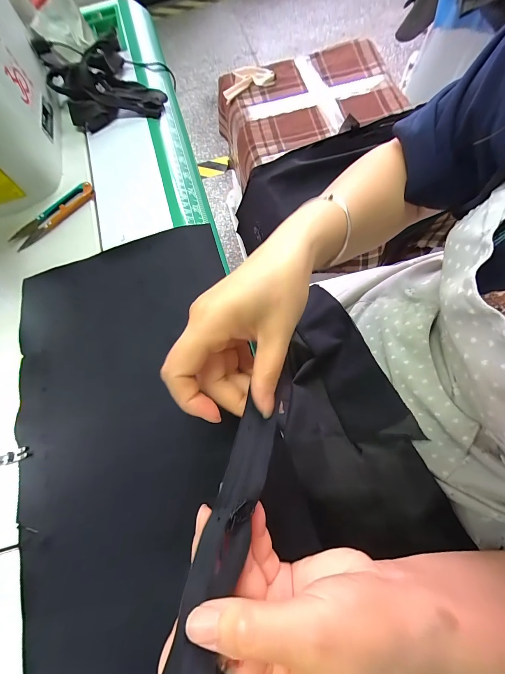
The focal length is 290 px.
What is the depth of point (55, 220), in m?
0.30
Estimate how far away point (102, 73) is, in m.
0.33
